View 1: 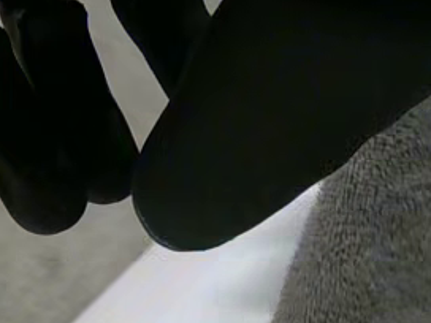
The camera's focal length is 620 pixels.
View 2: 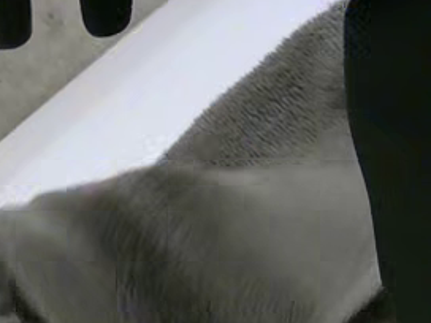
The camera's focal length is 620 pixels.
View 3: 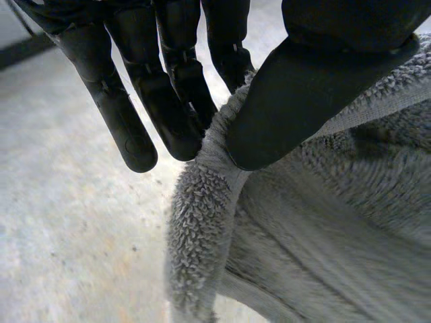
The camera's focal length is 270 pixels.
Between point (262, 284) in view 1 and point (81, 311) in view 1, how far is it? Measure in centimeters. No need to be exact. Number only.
30
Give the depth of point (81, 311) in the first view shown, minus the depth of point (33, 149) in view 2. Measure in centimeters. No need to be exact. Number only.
14
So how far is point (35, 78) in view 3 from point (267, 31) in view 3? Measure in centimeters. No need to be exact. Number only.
96
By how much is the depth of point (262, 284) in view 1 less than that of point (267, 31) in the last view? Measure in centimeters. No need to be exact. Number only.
49
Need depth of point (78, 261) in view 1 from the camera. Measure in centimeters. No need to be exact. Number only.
75
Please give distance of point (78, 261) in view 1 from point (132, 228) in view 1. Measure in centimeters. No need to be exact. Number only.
9
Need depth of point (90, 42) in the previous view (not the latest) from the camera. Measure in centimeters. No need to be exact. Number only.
79
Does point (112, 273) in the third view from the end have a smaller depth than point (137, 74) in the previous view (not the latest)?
No.
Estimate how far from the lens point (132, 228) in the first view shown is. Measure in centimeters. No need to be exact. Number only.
81
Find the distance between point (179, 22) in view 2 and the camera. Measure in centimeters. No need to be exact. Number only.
70
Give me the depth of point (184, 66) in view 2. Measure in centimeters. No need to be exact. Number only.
56
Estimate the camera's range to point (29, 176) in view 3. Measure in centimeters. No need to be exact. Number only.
77
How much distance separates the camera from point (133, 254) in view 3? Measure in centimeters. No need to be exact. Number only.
59
